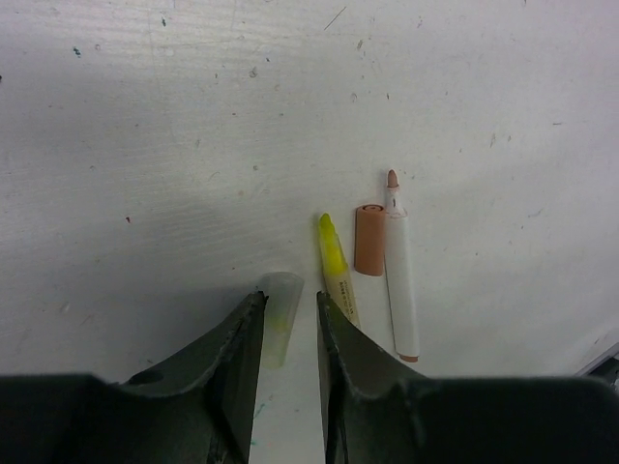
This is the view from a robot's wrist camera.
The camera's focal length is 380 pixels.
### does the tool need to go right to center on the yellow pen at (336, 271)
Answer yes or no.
Yes

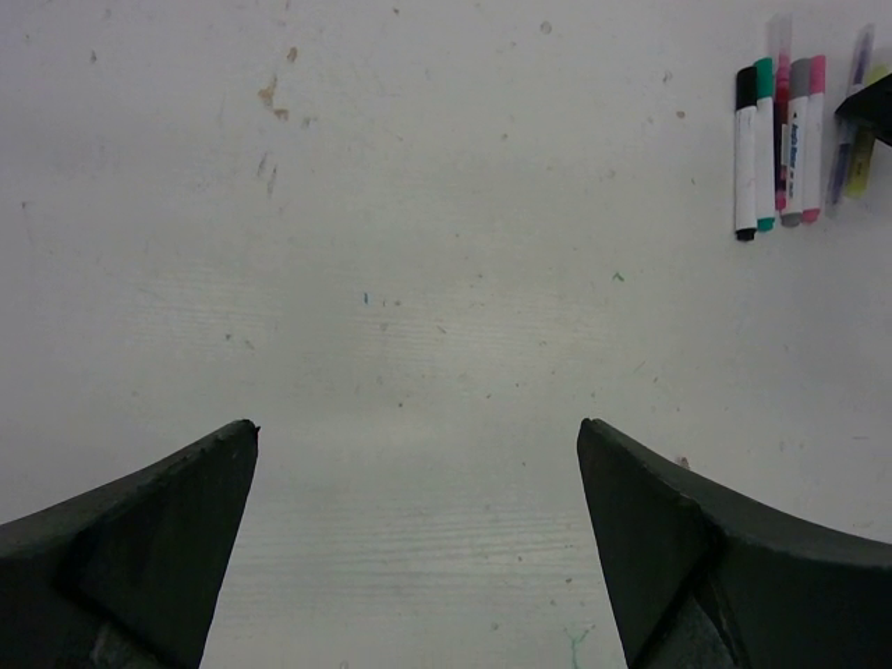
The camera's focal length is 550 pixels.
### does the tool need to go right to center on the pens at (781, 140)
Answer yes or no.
Yes

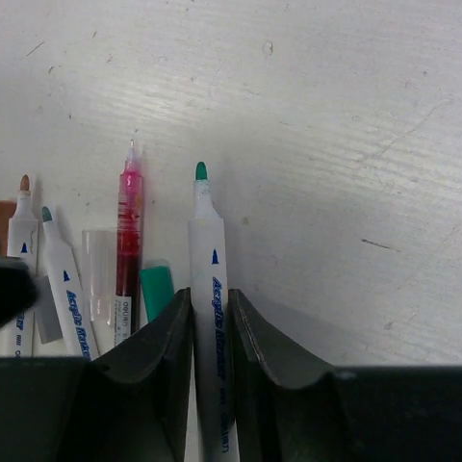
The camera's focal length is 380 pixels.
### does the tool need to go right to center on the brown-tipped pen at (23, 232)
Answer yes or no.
No

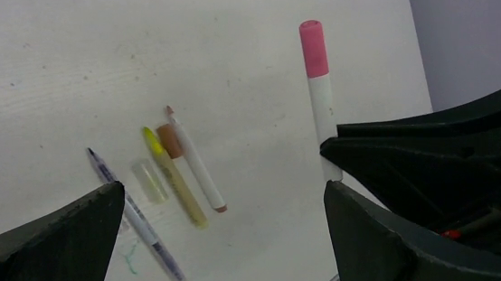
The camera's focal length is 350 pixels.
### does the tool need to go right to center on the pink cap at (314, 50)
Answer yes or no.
Yes

